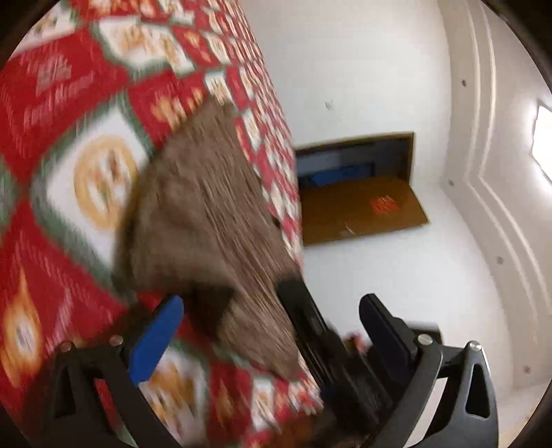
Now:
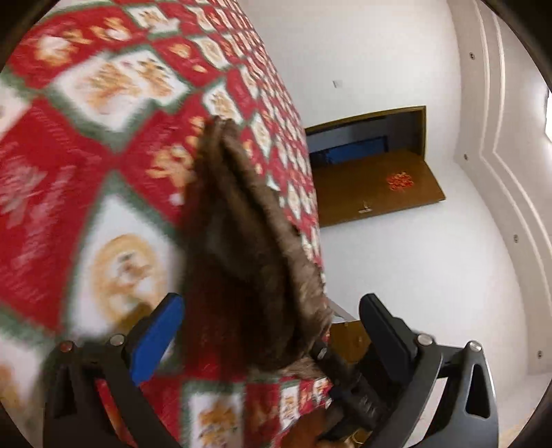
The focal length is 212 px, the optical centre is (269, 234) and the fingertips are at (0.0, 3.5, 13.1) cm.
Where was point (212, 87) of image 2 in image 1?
[213, 73]
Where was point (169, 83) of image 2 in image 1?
[179, 57]
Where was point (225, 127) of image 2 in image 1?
[222, 107]
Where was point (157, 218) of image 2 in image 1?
[146, 144]
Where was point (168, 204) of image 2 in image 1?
[159, 140]
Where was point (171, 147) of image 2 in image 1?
[172, 100]
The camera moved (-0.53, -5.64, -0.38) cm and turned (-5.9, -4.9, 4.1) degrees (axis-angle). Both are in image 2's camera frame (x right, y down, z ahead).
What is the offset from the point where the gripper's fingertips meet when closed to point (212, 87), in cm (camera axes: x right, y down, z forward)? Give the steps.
Same point in image 1: (213, 73)
Lens distortion: too large to triangulate
Estimated depth ≈ 20.5 cm
Right of the camera ≈ -7.0 cm
Down from the camera ≈ -18.0 cm
Offset = (right, down, depth) − fingertips = (-7.0, -18.0, 20.5) − (0.0, 3.5, 13.1) = (-7.0, -21.5, 7.4) cm
Would closing now pinch that exact spot? no
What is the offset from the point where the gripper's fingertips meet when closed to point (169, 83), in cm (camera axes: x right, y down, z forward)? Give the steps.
Same point in image 1: (179, 57)
Lens distortion: too large to triangulate
Estimated depth ≈ 14.0 cm
Right of the camera ≈ -9.1 cm
Down from the camera ≈ -13.8 cm
Offset = (right, down, depth) − fingertips = (-9.1, -13.8, 14.0) − (0.0, 3.5, 13.1) = (-9.1, -17.3, 0.9) cm
Would closing now pinch that exact spot? no
